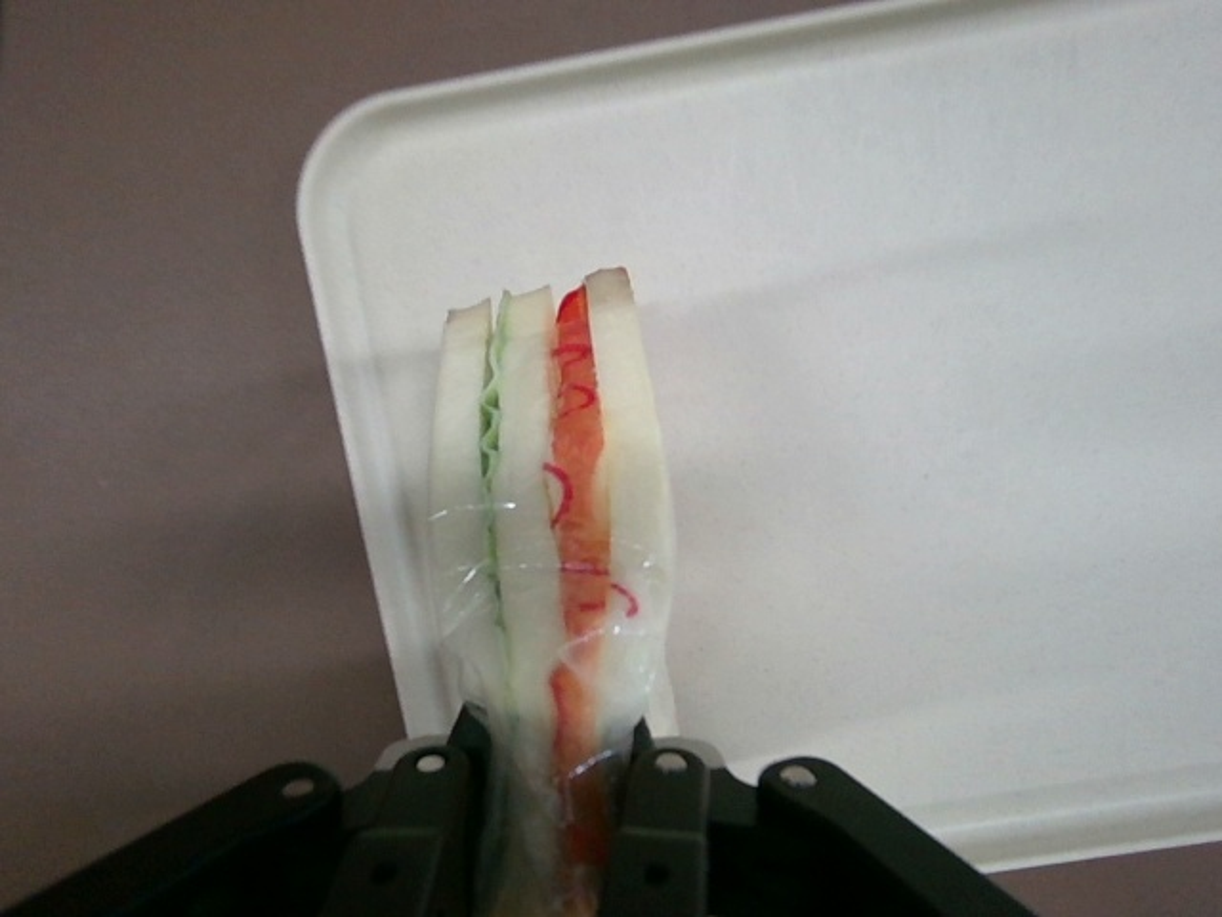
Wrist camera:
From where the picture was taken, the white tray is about 0.22 m away.
